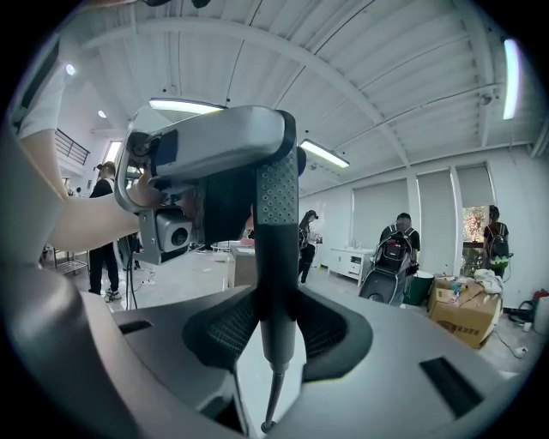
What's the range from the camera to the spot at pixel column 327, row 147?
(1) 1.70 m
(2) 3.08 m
2
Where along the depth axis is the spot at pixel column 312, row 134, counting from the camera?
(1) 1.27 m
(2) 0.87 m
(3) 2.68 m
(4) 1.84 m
3
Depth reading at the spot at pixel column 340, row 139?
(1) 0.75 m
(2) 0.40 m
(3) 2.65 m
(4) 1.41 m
3
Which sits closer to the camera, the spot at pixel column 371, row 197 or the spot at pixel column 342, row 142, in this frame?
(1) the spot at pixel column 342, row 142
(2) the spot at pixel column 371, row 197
1
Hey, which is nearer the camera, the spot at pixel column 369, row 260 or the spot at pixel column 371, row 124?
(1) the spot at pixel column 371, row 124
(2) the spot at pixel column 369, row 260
1
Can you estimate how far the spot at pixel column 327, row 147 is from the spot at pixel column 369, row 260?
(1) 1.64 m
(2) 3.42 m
2
